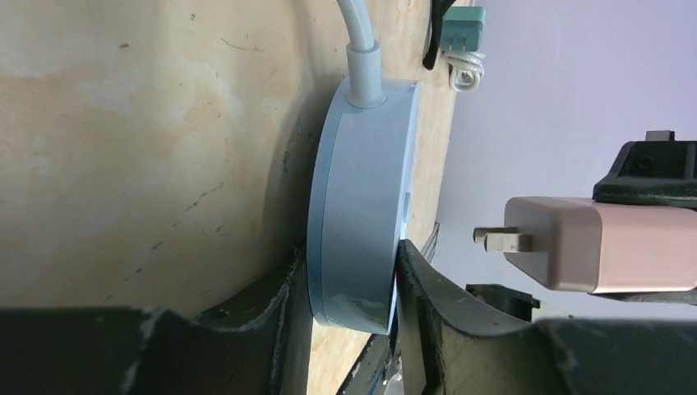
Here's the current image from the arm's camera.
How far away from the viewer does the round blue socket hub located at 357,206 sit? 109 millimetres
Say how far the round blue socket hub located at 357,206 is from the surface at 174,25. 65 millimetres
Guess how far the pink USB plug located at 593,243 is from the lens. 106 millimetres
